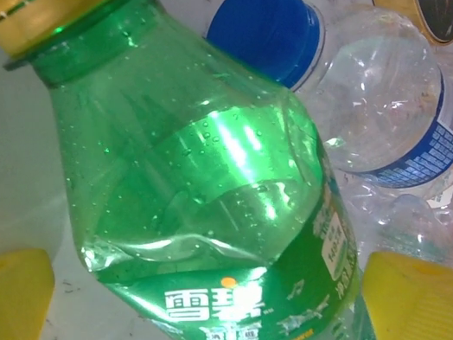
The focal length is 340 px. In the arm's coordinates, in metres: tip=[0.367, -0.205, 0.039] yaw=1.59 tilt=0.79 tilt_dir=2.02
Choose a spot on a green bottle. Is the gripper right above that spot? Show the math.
Green bottle: pixel (205, 215)
Going straight down, the gripper lands at: (207, 267)
Offset right in the picture ~ -0.019 m
Offset up in the picture ~ 0.026 m
Picture right, in the arm's axes = (cos(yaw), sin(yaw)) = (cos(1.59), sin(1.59)) = (-0.019, 1.000)
Picture up, in the arm's axes = (-sin(yaw), cos(yaw)) = (-1.000, -0.019)
Move = offset right * picture right + offset up * picture up = -0.019 * (-0.019, 1.000) + 0.026 * (-1.000, -0.019) = (-0.026, -0.019) m
New position = tip + move = (0.367, -0.205) + (-0.026, -0.019) = (0.341, -0.224) m
Length of the move = sqrt((-0.026)**2 + (-0.019)**2) = 0.032 m
Lined up (within 0.02 m)? 0.032 >= 0.02, so no
